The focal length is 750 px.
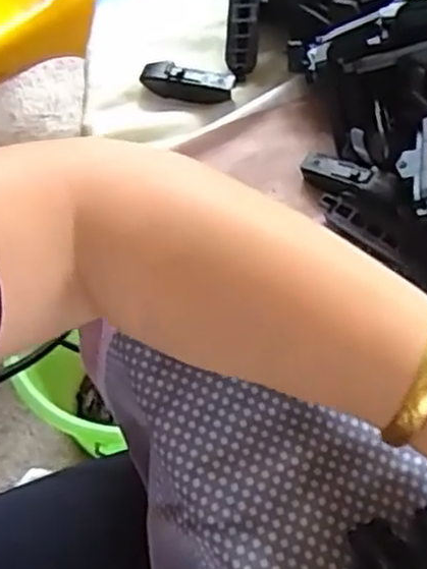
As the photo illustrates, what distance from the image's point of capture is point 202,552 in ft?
1.01

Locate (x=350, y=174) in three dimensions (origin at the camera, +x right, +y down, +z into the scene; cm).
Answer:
(6.7, -5.3, 36.6)

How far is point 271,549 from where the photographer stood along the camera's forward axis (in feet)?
0.96

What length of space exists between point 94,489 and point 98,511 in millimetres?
21

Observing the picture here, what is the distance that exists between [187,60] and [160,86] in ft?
0.10

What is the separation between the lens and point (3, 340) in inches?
11.06

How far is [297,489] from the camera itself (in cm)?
30.4

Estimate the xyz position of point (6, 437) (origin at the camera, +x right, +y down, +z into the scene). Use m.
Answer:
(-0.322, 0.239, 1.182)

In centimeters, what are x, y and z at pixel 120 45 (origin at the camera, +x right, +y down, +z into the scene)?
(-5.5, -14.3, 45.0)

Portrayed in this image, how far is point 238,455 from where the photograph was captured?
31.3 cm

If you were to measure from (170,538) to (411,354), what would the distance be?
0.481 ft

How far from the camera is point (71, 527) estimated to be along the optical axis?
55.4 cm

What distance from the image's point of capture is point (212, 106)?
413 millimetres

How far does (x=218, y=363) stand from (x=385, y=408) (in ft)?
0.22

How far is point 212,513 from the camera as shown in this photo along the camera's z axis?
0.993 feet

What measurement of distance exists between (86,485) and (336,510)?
0.33 metres

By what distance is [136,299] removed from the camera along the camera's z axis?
0.29 m
